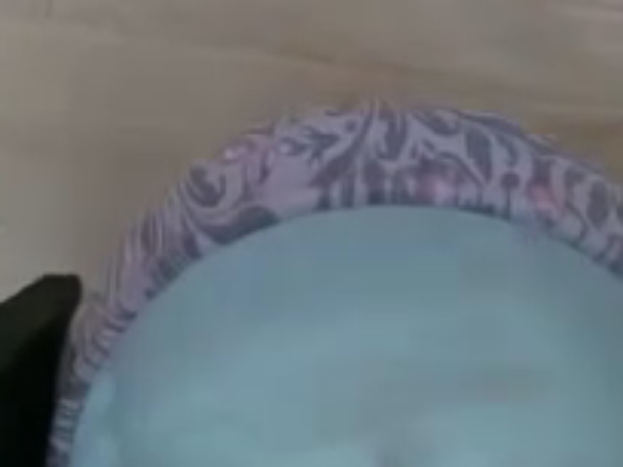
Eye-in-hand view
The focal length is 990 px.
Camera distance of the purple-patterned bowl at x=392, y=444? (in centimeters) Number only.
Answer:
7.3
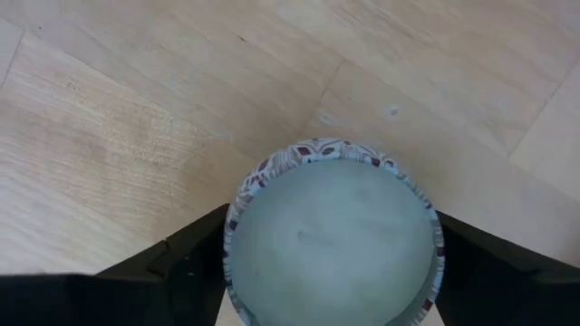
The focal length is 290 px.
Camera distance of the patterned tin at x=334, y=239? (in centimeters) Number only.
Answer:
7.9
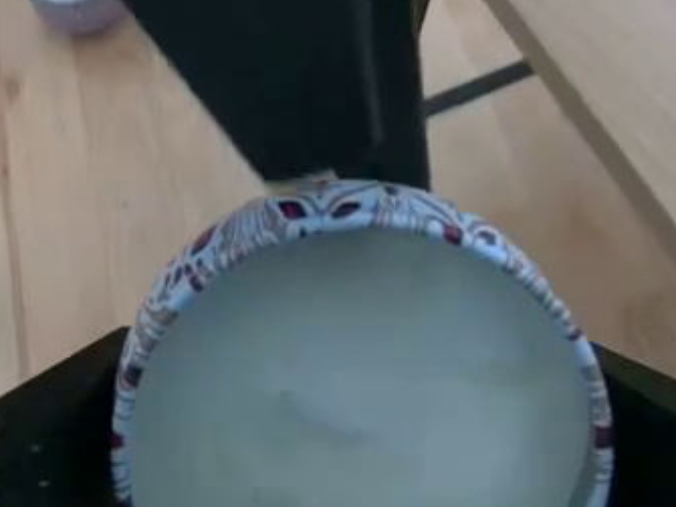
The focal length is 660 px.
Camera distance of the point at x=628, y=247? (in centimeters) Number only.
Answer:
36.3
